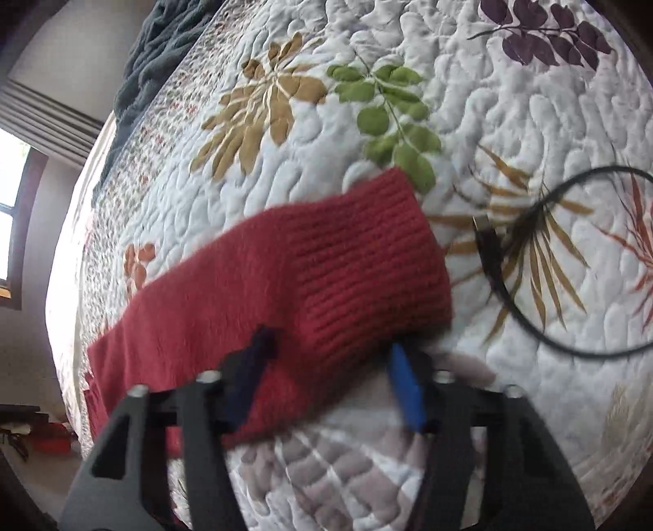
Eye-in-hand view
What's the distance from my viewpoint to point [262, 103]? Report lengths in centimetres.
=> 13.2
Say the depth of point [161, 88]. Report lengths in centimetres.
=> 23.8
What's the range from the camera to point [358, 391]? Report lengths in centimetres.
=> 10.4
I need to know: is point [260, 370] over 20 centimetres from the camera? Answer yes or no.
=> no
Compute the depth of point [507, 141] in camera coordinates. Report lengths in centimetres.
=> 8.0
What distance separates point [260, 370] from point [325, 351]? Report lengths in centimetres.
=> 2.7
